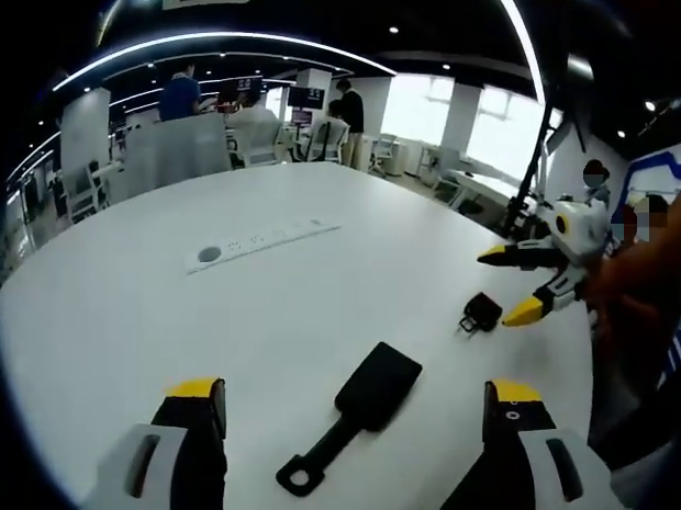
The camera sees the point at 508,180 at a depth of 294 cm.
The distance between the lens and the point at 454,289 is 34 cm.
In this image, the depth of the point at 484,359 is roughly 22 cm.
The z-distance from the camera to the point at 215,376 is 18 cm.
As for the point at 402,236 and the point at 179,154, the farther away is the point at 179,154.
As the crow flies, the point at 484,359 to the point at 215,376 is 30 cm.
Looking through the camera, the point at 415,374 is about 18 cm away.
